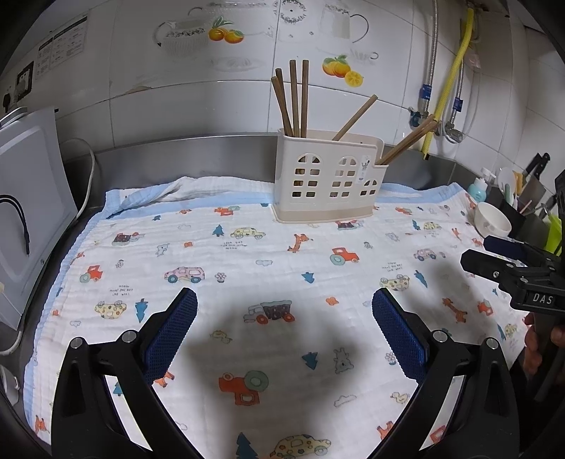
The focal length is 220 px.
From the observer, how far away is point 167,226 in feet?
1.043

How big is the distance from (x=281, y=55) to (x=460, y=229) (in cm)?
54.6

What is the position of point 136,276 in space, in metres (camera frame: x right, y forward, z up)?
(-0.191, 0.230, -0.062)

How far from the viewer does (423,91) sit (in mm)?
383

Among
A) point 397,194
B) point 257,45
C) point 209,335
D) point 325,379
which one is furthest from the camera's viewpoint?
point 397,194

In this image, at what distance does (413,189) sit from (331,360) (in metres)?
0.574

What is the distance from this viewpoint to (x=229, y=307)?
0.221 m

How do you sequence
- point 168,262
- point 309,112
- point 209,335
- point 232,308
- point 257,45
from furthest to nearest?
point 309,112
point 257,45
point 168,262
point 232,308
point 209,335

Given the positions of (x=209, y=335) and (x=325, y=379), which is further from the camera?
(x=209, y=335)

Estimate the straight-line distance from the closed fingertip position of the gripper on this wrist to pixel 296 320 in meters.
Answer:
0.108

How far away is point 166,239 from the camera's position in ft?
0.961

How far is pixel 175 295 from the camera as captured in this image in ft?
0.724

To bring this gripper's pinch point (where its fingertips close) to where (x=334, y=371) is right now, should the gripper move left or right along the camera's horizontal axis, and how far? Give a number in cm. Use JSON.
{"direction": "right", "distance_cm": 4.8}

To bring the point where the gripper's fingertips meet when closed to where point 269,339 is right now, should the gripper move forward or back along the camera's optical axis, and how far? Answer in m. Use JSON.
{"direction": "forward", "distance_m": 0.066}

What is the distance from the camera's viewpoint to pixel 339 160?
0.303 metres

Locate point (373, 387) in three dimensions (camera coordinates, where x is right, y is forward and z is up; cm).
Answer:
(8.6, 15.6, -15.4)

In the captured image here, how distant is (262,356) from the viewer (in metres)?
0.181

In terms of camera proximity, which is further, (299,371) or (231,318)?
(231,318)

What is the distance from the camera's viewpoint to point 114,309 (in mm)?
185

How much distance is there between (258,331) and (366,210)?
0.296 metres

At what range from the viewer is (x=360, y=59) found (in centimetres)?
34.0

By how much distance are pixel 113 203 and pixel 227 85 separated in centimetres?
31.5

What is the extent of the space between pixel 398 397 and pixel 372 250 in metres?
0.221

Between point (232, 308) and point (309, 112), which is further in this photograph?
point (309, 112)

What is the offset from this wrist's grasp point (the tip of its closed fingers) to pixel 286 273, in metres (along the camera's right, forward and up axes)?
(0.003, 0.139, -0.021)

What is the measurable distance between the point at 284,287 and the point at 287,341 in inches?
2.78

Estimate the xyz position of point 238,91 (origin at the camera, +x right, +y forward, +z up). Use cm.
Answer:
(-8.6, 34.2, 25.6)
